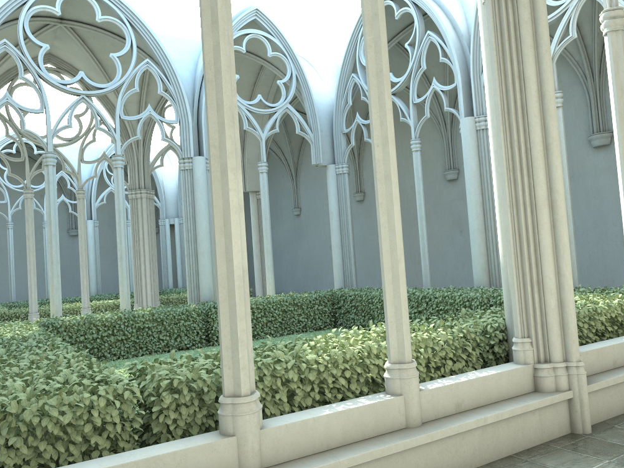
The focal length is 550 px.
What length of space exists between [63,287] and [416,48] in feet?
70.4

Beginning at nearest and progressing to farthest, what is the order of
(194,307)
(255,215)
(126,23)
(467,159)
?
(467,159) < (194,307) < (126,23) < (255,215)

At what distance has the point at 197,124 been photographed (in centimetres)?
1241

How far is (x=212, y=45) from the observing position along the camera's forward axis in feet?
11.2

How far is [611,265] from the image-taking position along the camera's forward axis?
490 inches

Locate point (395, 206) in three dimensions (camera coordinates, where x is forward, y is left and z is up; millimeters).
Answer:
(4011, -609, 204)

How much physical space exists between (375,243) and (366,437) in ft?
53.0

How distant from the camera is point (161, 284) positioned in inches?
1138

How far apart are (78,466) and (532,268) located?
372 centimetres

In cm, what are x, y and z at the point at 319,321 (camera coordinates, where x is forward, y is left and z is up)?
(1223, -16, -193)

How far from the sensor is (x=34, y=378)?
3.63 metres

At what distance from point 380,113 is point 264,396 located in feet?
7.20

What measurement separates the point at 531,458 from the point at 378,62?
124 inches

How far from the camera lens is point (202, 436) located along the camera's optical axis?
3.26m

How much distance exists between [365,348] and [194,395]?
1.44 meters

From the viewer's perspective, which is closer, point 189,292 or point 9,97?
point 9,97

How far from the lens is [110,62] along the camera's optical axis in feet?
48.1

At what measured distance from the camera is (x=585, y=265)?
12989mm

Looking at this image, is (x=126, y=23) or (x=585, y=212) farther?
(x=585, y=212)

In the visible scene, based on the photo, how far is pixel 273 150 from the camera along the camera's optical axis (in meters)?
24.5

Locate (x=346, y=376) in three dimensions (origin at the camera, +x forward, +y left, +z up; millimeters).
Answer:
(4144, -259, -1076)

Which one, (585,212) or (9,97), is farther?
(585,212)

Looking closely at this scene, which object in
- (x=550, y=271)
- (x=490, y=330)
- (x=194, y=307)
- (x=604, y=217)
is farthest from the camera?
(x=604, y=217)
